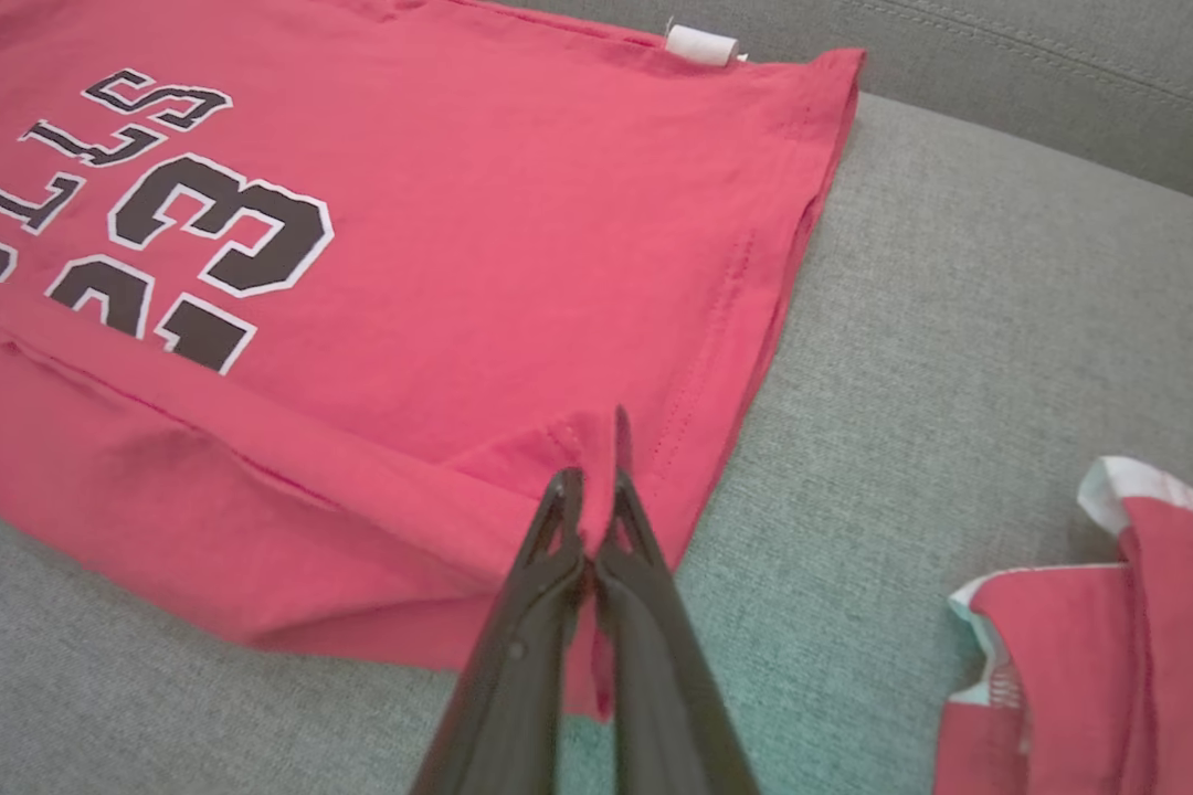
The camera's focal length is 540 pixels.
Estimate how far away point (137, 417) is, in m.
0.14
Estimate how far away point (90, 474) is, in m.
0.14
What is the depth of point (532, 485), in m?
0.13
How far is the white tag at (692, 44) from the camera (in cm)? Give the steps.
True size: about 2.8 cm
Edge pixels: (666, 38), (734, 55)
Apparent size = sqrt((734 - 666)^2 + (55 - 38)^2) = 70 px
Depth = focal length * true size / apparent size = 540 * 2.8 / 70 = 21.6 cm
